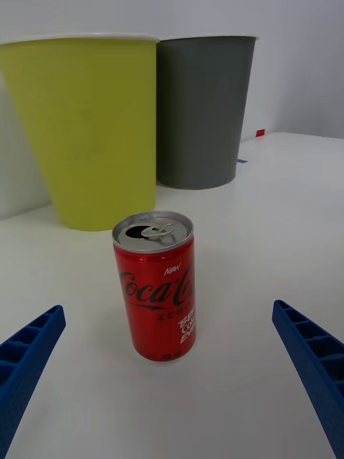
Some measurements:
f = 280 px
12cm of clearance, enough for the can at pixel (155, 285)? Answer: yes
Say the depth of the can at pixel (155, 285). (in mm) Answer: 170mm
